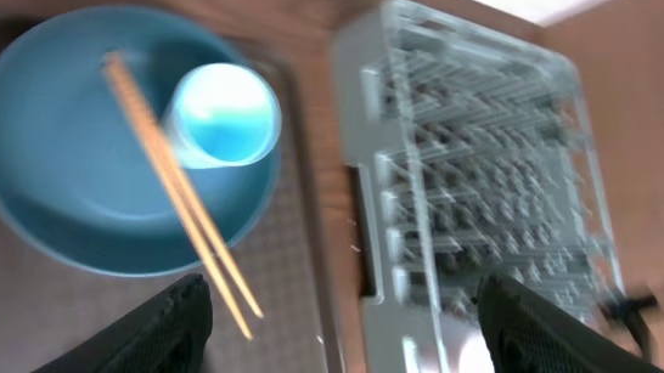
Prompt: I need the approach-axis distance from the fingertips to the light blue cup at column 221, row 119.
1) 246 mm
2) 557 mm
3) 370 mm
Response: 1

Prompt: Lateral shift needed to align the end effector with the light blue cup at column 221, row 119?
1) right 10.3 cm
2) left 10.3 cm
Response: 2

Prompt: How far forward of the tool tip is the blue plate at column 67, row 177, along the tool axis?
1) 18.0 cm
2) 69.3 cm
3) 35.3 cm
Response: 1

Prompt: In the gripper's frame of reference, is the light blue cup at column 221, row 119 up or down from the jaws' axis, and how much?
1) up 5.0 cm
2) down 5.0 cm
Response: 2

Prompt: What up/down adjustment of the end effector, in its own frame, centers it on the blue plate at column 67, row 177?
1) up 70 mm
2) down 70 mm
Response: 2

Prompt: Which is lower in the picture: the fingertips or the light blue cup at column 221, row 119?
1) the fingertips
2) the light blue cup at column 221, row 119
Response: 1

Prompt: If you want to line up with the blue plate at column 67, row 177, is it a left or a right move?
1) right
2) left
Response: 2

